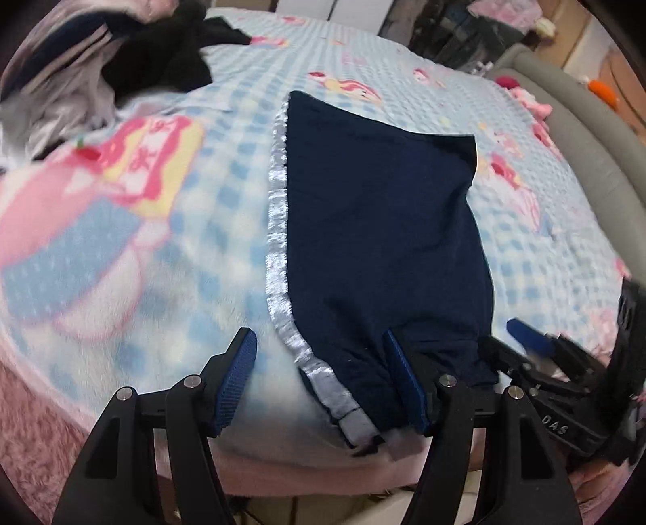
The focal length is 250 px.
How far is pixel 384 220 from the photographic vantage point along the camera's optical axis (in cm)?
16.2

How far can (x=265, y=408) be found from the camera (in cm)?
9.4

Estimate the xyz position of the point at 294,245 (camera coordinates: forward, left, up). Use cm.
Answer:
(13.4, 1.2, 1.2)

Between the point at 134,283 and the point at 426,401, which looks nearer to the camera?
the point at 426,401

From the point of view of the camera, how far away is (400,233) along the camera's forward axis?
161 mm

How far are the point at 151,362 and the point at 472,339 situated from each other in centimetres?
18.5

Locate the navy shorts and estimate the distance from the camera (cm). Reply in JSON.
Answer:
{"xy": [384, 226], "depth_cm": 15.9}

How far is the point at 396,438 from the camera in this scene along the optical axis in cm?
9.8

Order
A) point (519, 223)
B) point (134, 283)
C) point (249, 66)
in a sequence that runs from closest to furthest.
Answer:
point (134, 283) → point (519, 223) → point (249, 66)

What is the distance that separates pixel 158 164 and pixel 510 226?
0.343 m

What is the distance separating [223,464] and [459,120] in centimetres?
66.2

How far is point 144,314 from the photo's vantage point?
0.088 m

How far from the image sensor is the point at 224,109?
183 mm

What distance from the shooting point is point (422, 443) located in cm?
10.1

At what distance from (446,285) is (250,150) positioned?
0.167 m

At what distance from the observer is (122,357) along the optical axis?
7.5 cm

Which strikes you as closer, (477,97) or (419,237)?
(419,237)

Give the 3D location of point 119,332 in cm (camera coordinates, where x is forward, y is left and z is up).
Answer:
(7.7, 8.2, -2.7)
